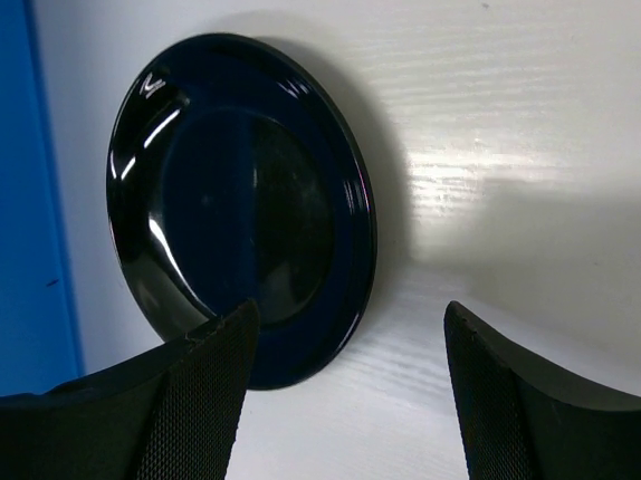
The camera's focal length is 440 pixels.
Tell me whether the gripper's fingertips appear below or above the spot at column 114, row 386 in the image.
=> above
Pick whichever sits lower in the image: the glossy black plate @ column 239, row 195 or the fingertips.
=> the fingertips
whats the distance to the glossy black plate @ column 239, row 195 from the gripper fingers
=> approximately 7.7 centimetres
